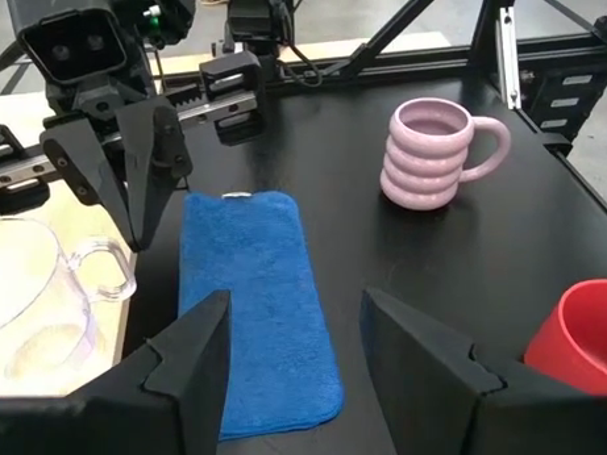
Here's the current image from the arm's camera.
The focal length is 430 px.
Q1. Tell me the sideways distance I'd have to cover to line up with the handle at pixel column 490, row 125.
(A) 23.9 cm to the right
(B) 23.9 cm to the left
A1. (A)

Q2. Tell me the sideways distance I'd have to cover to line up with the lilac mug at pixel column 432, row 122.
(A) 18.6 cm to the left
(B) 18.6 cm to the right
A2. (B)

Q3. Tell me the sideways distance I'd have to cover to line up with the red mug at pixel column 602, row 346.
(A) 27.4 cm to the right
(B) 27.4 cm to the left
A3. (A)

Q4. In the tool frame, what's the up-or-down component of the offset to the handle at pixel column 490, row 125 from the tool axis, in centimetres?
A4. 1.3 cm up

Q5. In the tool frame, what's the up/down move from the current aim to the lilac mug at pixel column 432, row 122, in centimetres?
A5. 1.3 cm up

